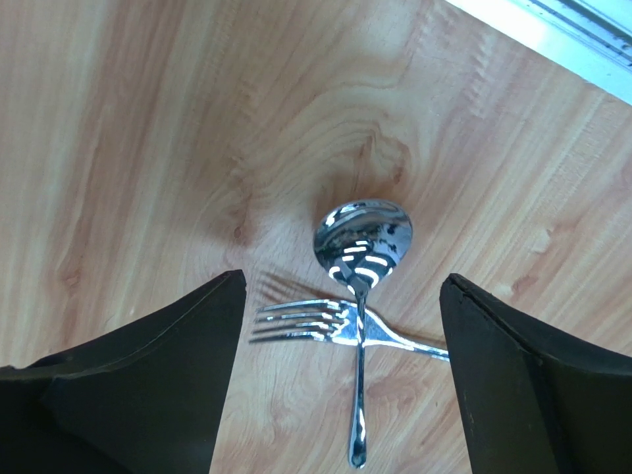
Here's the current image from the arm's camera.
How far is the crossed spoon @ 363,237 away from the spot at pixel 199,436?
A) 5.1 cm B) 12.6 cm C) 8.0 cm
C)
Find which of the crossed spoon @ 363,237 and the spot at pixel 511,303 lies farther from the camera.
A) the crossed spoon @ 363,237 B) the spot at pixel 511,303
B)
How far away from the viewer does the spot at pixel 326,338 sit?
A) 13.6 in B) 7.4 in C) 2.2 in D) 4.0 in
B)
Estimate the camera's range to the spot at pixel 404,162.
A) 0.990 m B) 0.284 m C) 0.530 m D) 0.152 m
D)
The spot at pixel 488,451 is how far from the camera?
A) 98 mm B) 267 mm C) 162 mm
A)
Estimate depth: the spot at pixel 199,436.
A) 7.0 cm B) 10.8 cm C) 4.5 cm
B)
